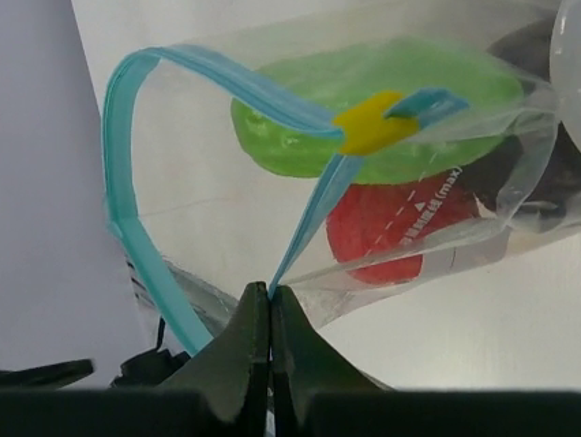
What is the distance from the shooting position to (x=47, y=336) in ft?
2.646

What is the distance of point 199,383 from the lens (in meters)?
0.078

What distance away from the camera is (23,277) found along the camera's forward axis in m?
0.767

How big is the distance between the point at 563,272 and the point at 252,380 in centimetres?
24.1

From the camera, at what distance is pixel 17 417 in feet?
0.105

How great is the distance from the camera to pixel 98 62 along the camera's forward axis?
0.683 metres

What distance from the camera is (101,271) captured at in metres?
0.840

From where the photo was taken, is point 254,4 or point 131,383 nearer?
point 254,4

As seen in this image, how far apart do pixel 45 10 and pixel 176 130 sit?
315 millimetres

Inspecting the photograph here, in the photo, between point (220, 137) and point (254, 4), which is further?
point (220, 137)

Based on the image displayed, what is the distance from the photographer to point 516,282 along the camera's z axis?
11.74 inches

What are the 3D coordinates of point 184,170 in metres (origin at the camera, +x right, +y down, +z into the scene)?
(-0.117, -0.054, 0.591)

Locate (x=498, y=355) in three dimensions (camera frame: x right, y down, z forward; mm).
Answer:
(126, 83, 325)

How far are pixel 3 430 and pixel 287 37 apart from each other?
0.352m

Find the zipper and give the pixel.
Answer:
(119, 116)

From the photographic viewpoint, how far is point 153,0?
0.516m

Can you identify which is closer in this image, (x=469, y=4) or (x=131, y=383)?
(x=469, y=4)

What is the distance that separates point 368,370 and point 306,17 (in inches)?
10.88
